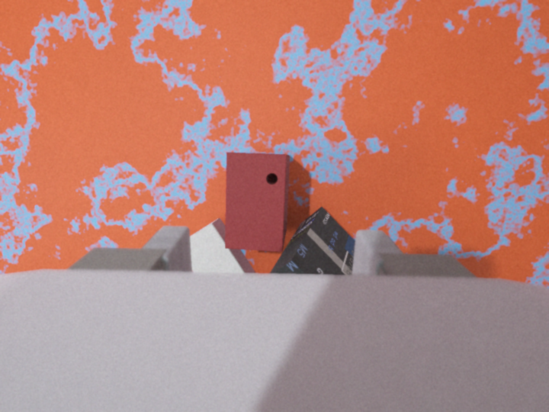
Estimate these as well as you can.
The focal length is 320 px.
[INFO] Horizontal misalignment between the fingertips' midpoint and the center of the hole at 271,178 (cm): 2.4cm
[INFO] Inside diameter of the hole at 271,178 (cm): 0.8cm
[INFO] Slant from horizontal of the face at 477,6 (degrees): 0°
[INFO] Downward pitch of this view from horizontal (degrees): 80°
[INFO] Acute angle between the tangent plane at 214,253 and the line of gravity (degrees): 90°
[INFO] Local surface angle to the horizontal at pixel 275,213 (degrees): 0°
